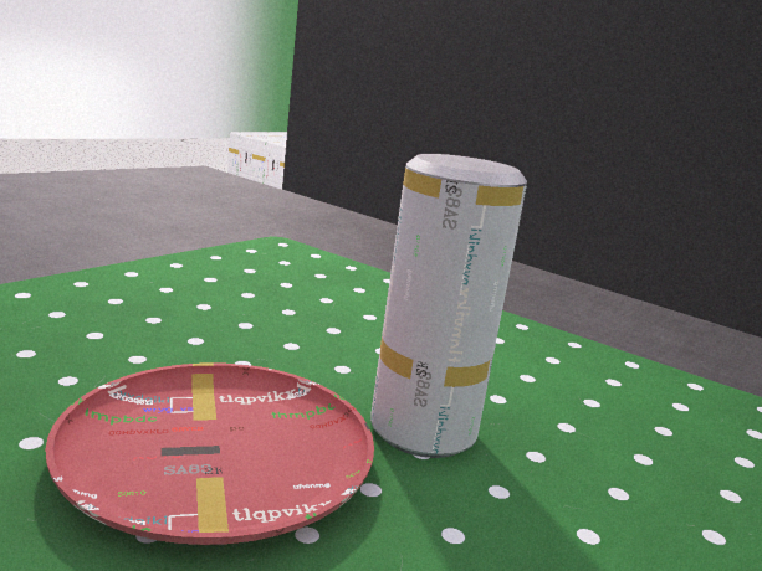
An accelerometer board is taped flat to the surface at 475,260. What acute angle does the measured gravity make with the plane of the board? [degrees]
0
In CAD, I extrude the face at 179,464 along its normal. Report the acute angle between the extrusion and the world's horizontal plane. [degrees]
90
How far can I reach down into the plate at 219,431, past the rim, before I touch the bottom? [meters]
0.009
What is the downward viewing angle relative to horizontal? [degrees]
18
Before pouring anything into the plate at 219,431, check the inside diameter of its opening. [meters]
0.129
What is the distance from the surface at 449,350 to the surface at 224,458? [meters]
0.107
